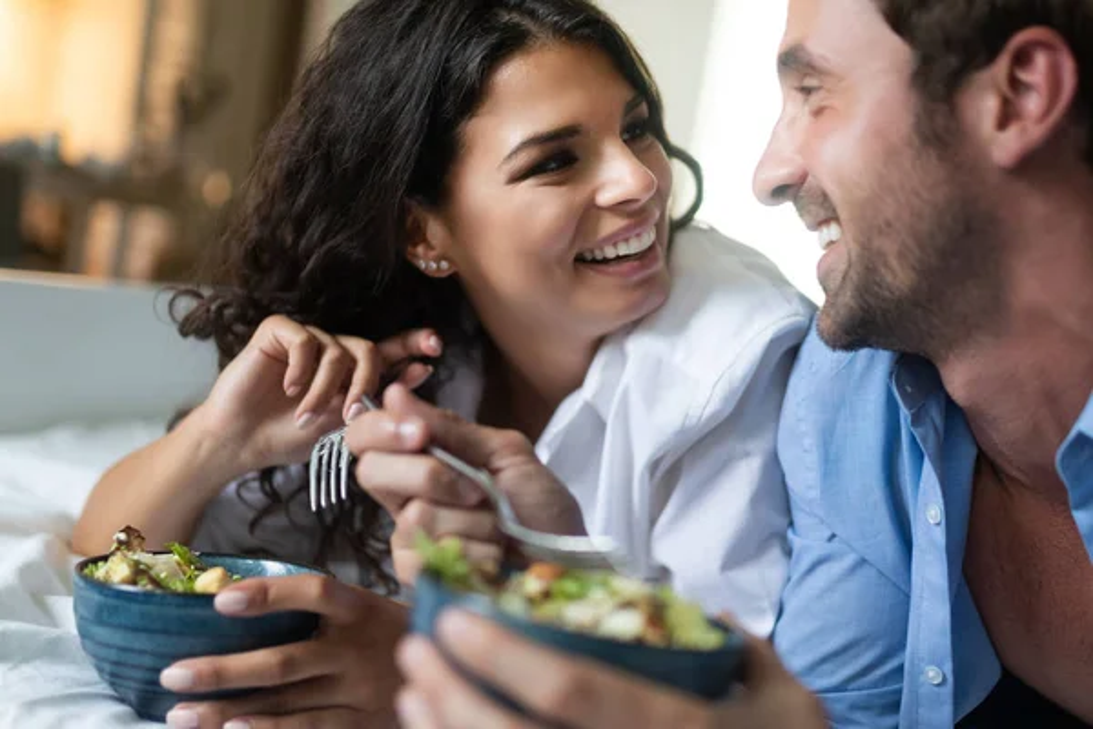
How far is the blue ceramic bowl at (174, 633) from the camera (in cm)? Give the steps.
Edges: (75, 624), (319, 624)
Physical size ≈ 18.1 cm
Size in pixels = 319 - 75 = 244 px
Focal length ≈ 1280 px
Distance = focal length · physical size / size in pixels = 1280 · 18.1 / 244 = 95.0 cm
